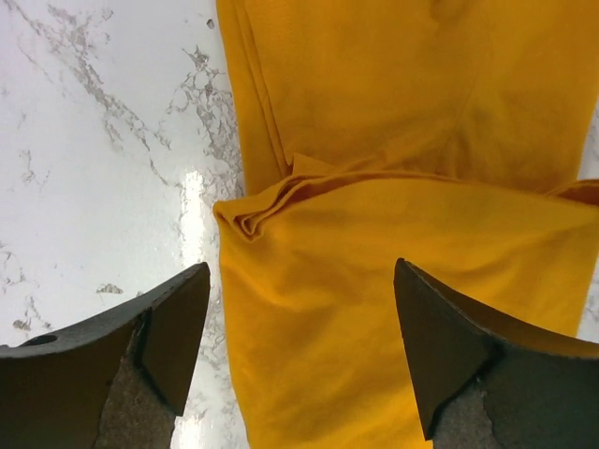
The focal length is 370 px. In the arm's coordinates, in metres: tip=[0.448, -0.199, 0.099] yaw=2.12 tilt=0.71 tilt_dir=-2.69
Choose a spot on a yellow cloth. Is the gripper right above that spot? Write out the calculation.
Yellow cloth: at (413, 130)
Where the gripper would land: (293, 240)
Gap right in the picture ≈ 0.069 m
Gap up in the picture ≈ 0.061 m
Picture right, in the arm's axes = (cos(yaw), sin(yaw)) = (cos(2.12), sin(2.12)) = (-0.522, 0.853)
Picture up, in the arm's axes = (-sin(yaw), cos(yaw)) = (-0.853, -0.522)
Move = gap right × picture right + gap up × picture up = 0.069 × (-0.522, 0.853) + 0.061 × (-0.853, -0.522) = (-0.088, 0.027) m
New position = tip + move = (0.448, -0.199) + (-0.088, 0.027) = (0.360, -0.172) m
Distance to move = √((-0.088)² + 0.027²) = 0.092 m
Lined up (within 0.02 m)? 0.092 ≥ 0.02, so no
